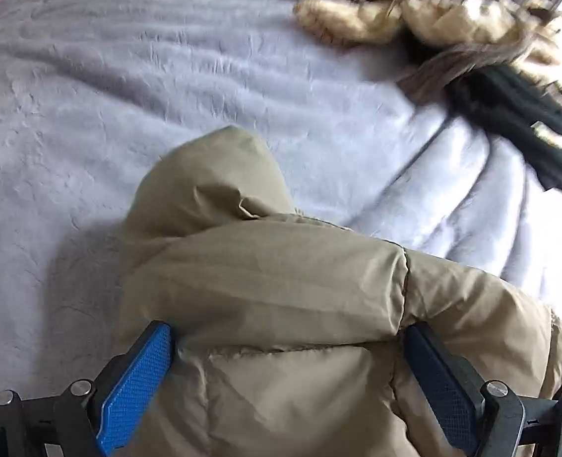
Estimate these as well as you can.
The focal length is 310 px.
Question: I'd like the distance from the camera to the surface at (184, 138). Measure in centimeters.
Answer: 27.6

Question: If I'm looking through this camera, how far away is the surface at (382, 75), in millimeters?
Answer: 378

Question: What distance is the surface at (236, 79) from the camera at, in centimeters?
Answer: 32.7

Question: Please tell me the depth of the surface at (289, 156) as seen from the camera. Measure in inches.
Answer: 11.4

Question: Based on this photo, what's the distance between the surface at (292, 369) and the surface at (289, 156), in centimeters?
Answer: 22.1

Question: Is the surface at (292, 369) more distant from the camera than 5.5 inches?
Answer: no

